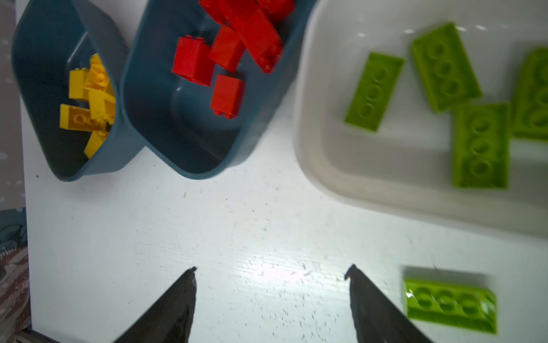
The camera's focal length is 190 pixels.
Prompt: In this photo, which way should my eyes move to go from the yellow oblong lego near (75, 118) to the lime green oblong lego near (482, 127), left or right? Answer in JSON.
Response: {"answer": "right"}

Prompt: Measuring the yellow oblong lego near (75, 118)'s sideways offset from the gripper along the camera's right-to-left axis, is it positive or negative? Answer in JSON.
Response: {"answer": "positive"}

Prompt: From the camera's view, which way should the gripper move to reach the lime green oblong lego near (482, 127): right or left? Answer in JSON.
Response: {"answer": "right"}

